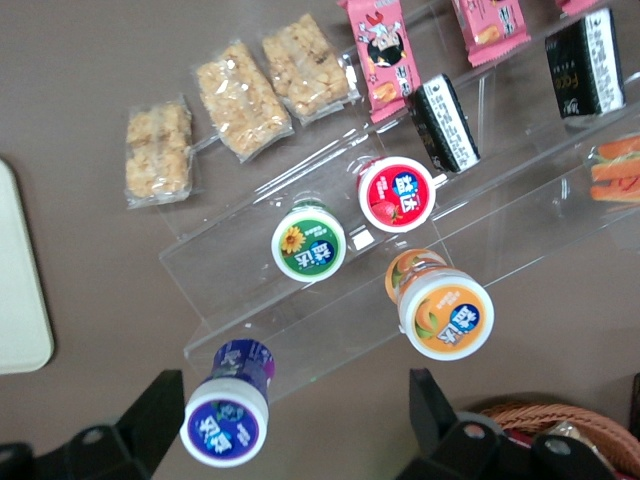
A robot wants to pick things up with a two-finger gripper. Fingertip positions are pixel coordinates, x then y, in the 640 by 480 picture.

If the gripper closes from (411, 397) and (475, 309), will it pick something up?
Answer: No

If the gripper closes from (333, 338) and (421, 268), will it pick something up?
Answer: No

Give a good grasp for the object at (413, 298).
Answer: [[390, 337], [480, 266]]

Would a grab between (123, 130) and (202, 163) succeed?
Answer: Yes

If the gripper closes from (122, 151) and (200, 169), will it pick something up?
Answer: Yes

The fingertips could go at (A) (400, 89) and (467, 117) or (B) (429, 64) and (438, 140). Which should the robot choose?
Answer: A

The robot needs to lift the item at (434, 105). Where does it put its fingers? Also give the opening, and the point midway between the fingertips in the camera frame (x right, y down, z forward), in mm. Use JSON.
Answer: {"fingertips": [[400, 128], [457, 89]], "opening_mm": 56, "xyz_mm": [88, -110, 322]}

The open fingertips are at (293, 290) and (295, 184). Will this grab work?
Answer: Yes

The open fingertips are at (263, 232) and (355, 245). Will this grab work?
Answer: Yes

